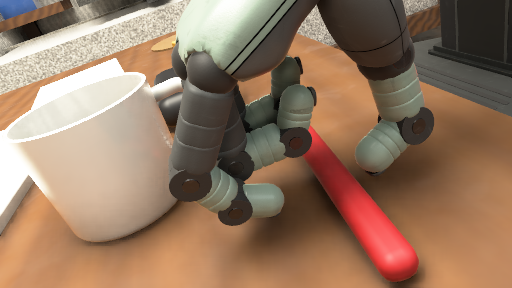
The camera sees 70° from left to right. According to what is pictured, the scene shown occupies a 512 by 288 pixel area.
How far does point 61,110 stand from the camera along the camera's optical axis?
0.28 m

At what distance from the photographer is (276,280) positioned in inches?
7.13

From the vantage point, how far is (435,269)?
0.529 feet

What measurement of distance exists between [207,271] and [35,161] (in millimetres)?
119

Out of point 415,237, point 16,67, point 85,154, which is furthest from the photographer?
point 16,67

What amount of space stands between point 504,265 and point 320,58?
0.32 m

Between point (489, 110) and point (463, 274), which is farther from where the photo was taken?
point (489, 110)

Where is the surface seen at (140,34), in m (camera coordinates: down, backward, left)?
(-0.378, -1.273, 0.399)

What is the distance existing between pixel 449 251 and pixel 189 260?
134mm

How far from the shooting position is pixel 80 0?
4.453 feet

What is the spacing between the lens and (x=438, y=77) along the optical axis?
721 mm

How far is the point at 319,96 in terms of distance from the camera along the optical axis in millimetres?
348

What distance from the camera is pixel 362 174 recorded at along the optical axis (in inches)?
9.10

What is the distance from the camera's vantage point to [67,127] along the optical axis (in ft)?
0.67

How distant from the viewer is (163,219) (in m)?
0.25

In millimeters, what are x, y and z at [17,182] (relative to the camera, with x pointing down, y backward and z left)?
(37, -354, 229)

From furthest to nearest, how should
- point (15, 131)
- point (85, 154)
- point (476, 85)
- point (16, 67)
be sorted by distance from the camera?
point (16, 67) → point (476, 85) → point (15, 131) → point (85, 154)

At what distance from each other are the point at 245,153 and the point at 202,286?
73 millimetres

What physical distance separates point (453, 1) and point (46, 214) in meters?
0.77

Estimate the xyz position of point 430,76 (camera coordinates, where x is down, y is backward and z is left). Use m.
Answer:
(-0.134, -0.734, -0.347)

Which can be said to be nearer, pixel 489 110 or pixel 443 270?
pixel 443 270

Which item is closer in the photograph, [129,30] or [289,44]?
[289,44]

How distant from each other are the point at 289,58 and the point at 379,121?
64mm
